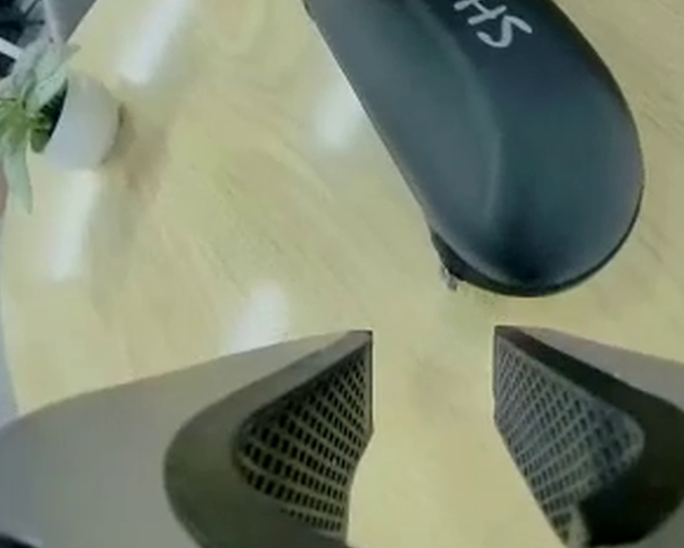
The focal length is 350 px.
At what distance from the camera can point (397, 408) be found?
140mm

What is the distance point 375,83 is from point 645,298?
0.116 meters

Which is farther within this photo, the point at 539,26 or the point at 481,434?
the point at 481,434

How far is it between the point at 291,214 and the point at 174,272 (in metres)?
0.078

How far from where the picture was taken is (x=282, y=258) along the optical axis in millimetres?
157

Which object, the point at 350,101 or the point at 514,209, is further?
the point at 350,101

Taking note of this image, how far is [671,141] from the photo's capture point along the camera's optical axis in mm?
85

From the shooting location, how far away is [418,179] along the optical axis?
0.088 metres

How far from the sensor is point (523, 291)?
0.100 meters

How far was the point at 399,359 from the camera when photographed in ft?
0.453

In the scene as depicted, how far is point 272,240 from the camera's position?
159 mm

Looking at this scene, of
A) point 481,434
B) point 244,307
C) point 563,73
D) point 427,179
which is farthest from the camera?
point 244,307

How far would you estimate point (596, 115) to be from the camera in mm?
58

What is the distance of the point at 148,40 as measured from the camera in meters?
0.207

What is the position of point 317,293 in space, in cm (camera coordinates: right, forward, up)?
(-1.0, 15.1, -0.8)

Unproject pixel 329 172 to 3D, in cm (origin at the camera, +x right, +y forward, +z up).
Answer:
(-0.6, 14.5, 4.2)

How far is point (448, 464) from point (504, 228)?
0.343ft

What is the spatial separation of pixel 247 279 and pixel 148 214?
3.17 inches

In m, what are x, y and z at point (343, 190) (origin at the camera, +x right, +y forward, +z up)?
(0.000, 0.143, 0.033)

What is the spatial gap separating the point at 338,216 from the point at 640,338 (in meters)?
0.122

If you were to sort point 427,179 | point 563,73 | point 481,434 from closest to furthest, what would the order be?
point 563,73 < point 427,179 < point 481,434

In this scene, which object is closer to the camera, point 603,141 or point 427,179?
point 603,141

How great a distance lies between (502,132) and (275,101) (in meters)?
0.124
